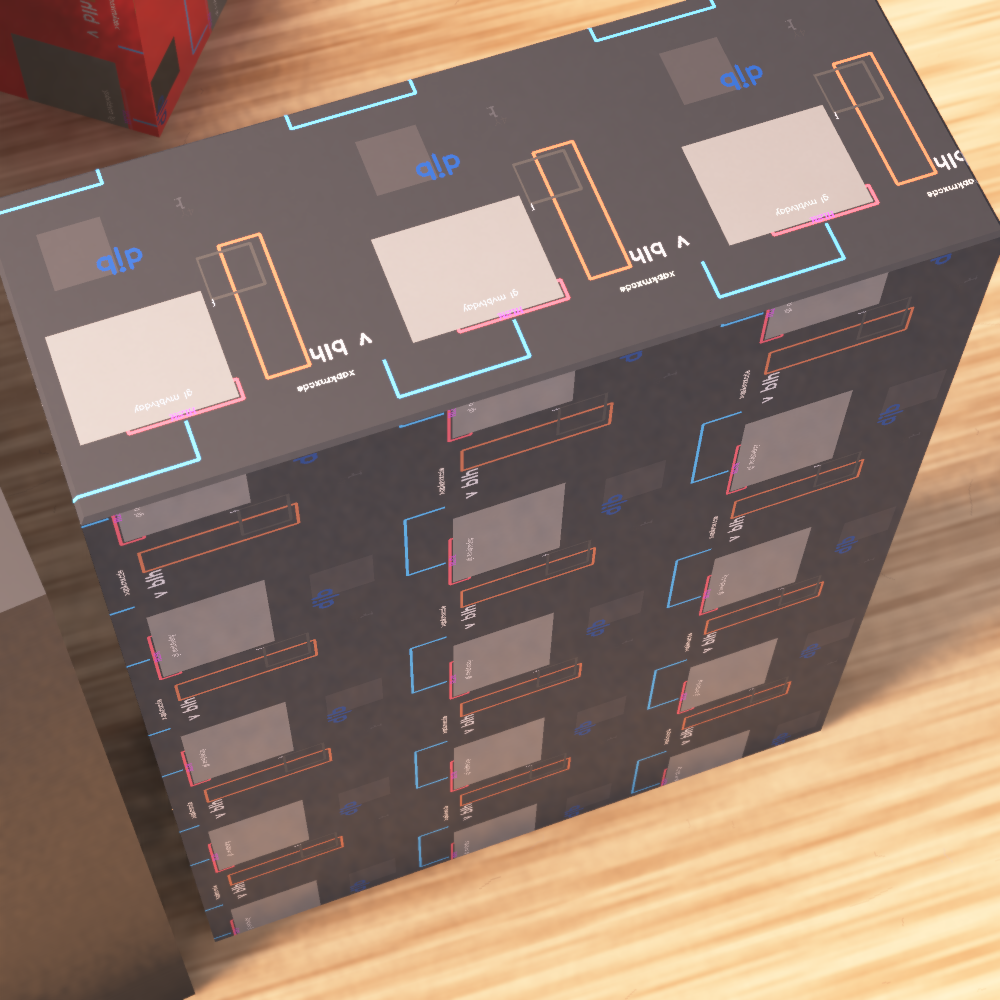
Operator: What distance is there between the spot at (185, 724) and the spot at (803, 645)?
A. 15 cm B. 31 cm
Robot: A
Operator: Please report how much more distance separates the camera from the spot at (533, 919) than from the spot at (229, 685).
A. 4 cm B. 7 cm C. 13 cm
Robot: C
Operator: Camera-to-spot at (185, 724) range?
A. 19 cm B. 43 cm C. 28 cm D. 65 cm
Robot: B
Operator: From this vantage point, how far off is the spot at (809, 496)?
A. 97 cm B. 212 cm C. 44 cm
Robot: C
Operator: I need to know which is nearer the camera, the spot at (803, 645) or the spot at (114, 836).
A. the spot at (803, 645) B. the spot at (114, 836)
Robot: B
